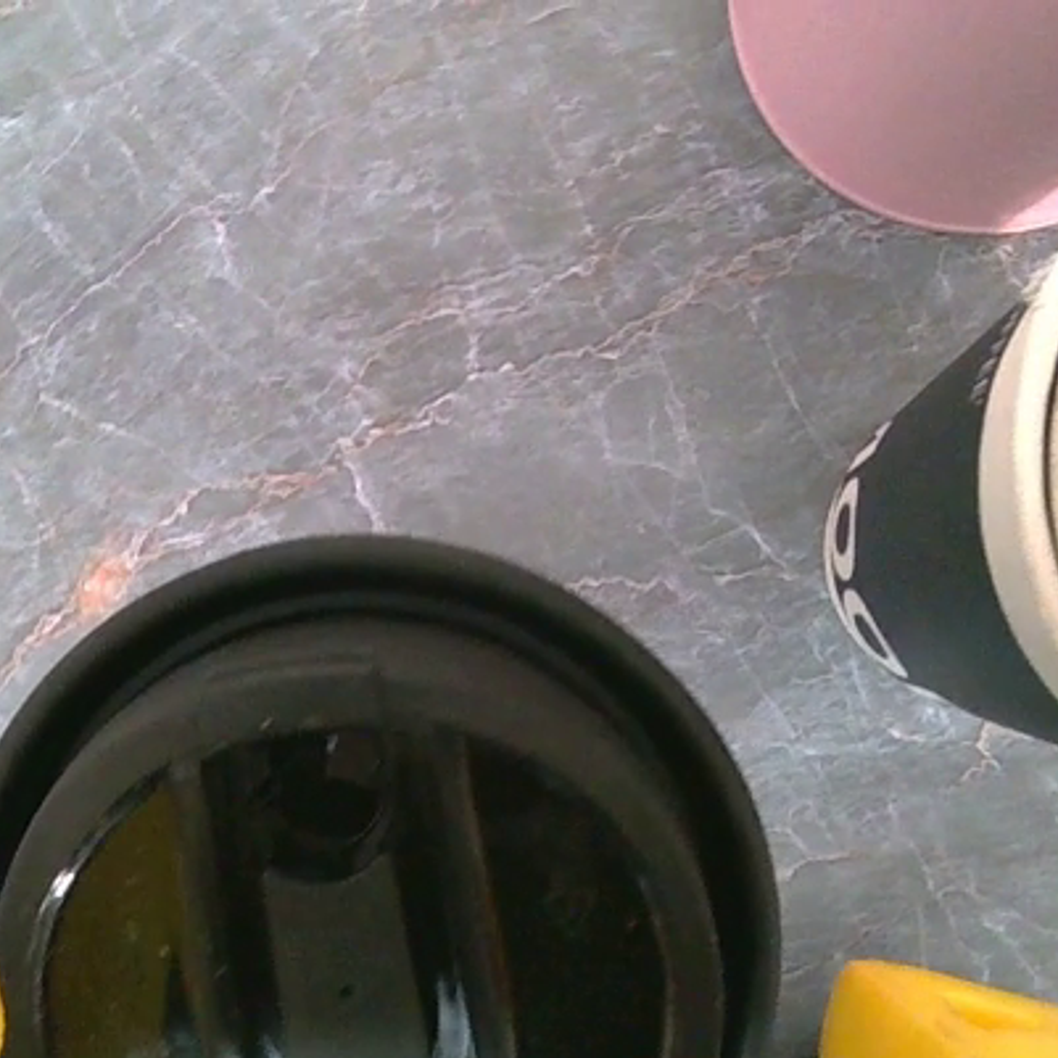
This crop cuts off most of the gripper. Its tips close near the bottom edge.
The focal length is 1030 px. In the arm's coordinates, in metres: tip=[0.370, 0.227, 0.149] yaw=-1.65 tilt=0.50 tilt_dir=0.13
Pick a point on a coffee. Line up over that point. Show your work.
Coffee: pixel (362, 911)
Going straight down, the gripper lands at: (420, 999)
Error right in the image ≈ -0.006 m
Error up in the image ≈ 0.009 m
Image right, in the arm's axes = (cos(yaw), sin(yaw)) = (cos(-1.65), sin(-1.65)) = (-0.079, -0.997)
Image up, in the arm's axes = (-sin(yaw), cos(yaw)) = (0.997, -0.079)
Move = error right * image right + error up * image up = -0.006 * (-0.079, -0.997) + 0.009 * (0.997, -0.079) = (0.009, 0.005) m
Goal = tip + move = (0.370, 0.227) + (0.009, 0.005) = (0.379, 0.232) m
Length of the move = sqrt(0.009^2 + 0.005^2) = 0.010 m
Lined up to begin with (within 0.02 m)? 0.010 < 0.02, so yes
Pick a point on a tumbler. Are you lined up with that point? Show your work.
Tumbler: pixel (995, 93)
Going straight down, the gripper lands at: (420, 999)
Error right in the image ≈ 0.089 m
Error up in the image ≈ 0.127 m
Image right, in the arm's axes = (cos(yaw), sin(yaw)) = (cos(-1.65), sin(-1.65)) = (-0.079, -0.997)
Image up, in the arm's axes = (-sin(yaw), cos(yaw)) = (0.997, -0.079)
Move = error right * image right + error up * image up = 0.089 * (-0.079, -0.997) + 0.127 * (0.997, -0.079) = (0.120, -0.099) m
Goal = tip + move = (0.370, 0.227) + (0.120, -0.099) = (0.490, 0.128) m
Length of the move = sqrt(0.120^2 + (-0.099)^2) = 0.156 m
Lined up (within 0.02 m)? 0.156 >= 0.02, so no
